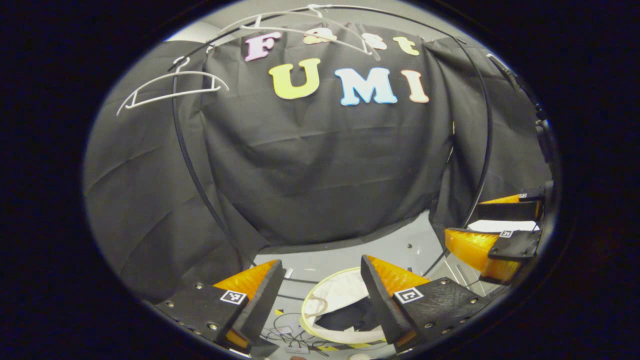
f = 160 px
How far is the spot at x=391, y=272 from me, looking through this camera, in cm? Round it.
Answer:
9 cm
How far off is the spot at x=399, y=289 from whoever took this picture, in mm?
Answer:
70 mm
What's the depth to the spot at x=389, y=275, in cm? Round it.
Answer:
9 cm
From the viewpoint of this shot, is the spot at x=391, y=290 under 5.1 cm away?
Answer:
no
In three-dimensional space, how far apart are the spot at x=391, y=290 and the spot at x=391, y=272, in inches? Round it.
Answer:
1 in
